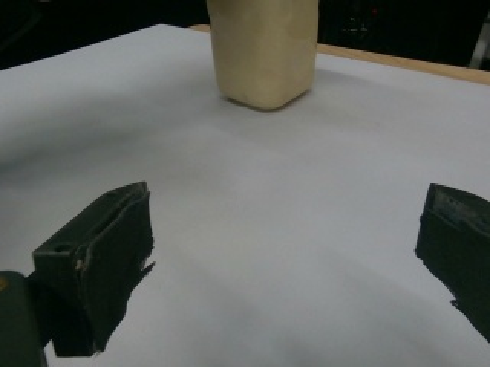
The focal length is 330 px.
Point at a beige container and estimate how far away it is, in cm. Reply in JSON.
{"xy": [264, 29], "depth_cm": 27.1}
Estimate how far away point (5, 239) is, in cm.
21.2
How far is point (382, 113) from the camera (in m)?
0.31
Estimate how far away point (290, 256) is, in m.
0.19
